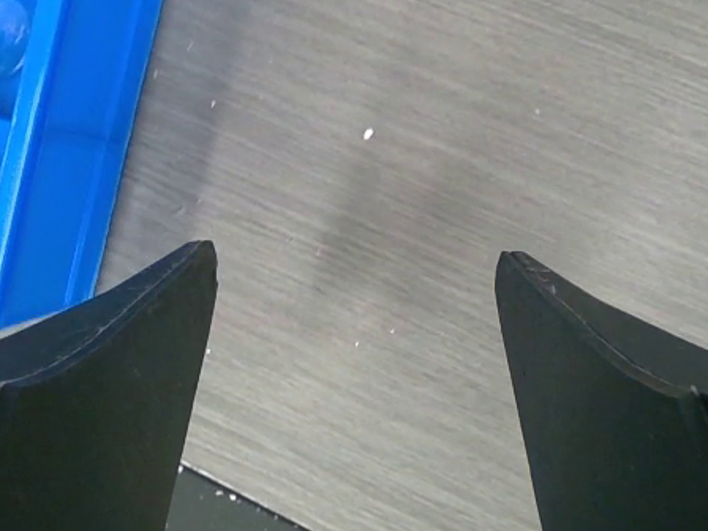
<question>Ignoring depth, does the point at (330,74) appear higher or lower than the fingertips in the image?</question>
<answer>The point at (330,74) is higher in the image.</answer>
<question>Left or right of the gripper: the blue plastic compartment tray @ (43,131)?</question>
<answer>Left, as far as I can tell.</answer>
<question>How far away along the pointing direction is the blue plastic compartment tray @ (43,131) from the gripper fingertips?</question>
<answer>3.6 inches.</answer>
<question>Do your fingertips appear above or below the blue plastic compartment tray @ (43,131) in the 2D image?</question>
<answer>The fingertips appear below the blue plastic compartment tray @ (43,131) in the 2D image.</answer>
